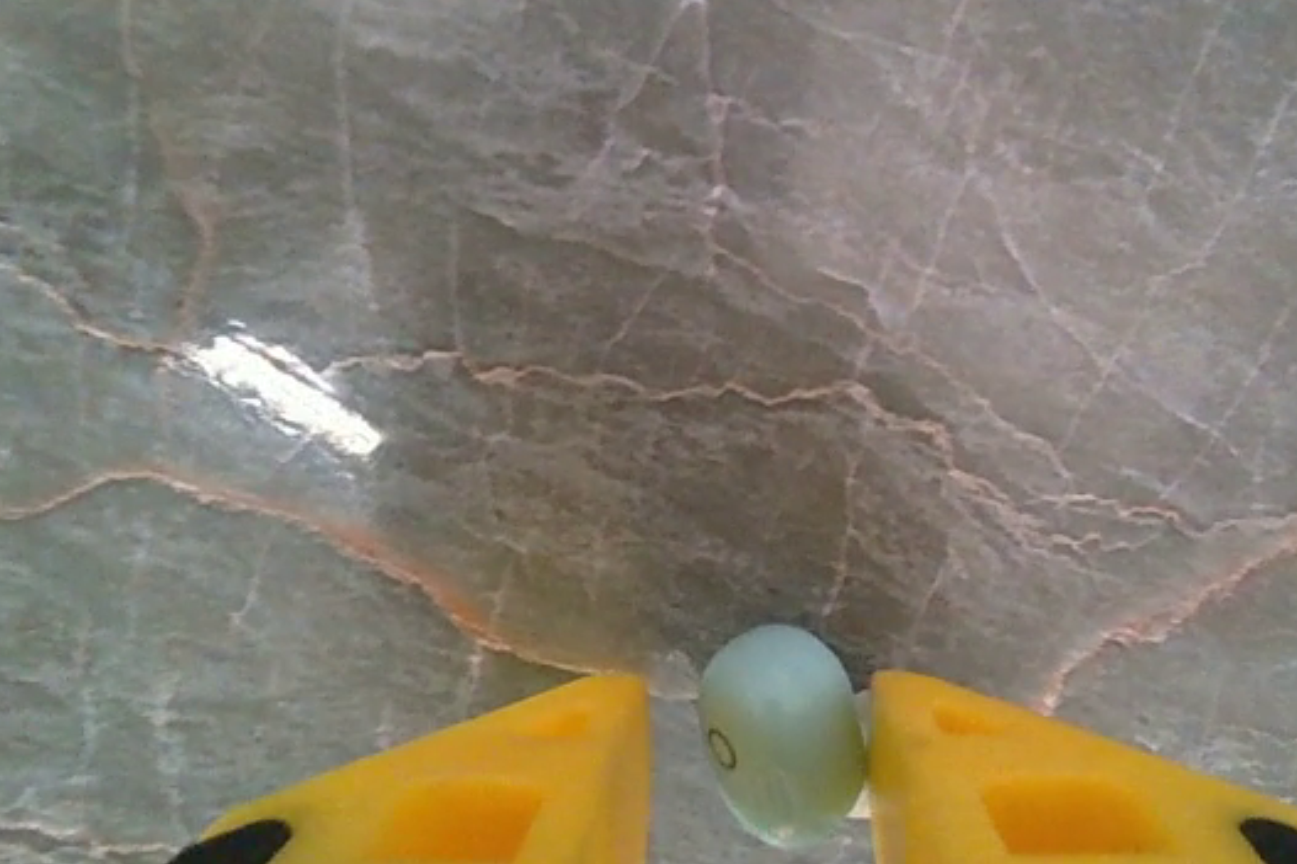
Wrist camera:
From the lens, the pale teal earbud at pixel column 778, row 712 is about 3.5 in away.
The real-world width of the pale teal earbud at pixel column 778, row 712 is close to 0.6 in.
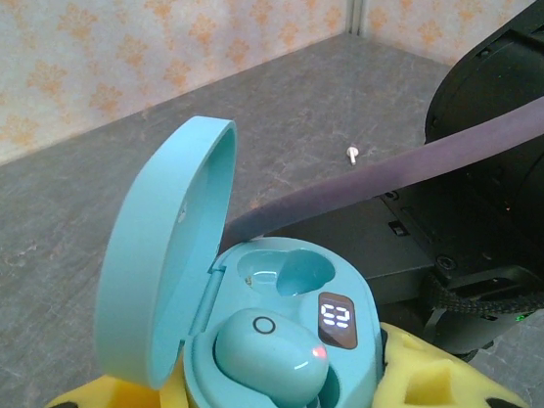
From the lens, the display at pixel column 337, row 323 is about 3.2 in away.
